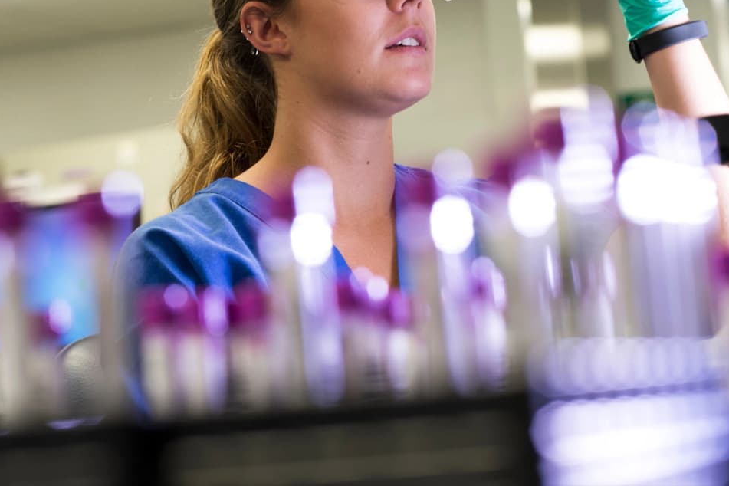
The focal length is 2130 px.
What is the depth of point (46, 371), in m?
1.059
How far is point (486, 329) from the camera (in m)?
1.040
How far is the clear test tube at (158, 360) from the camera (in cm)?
105.4
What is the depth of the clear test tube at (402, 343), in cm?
103.3
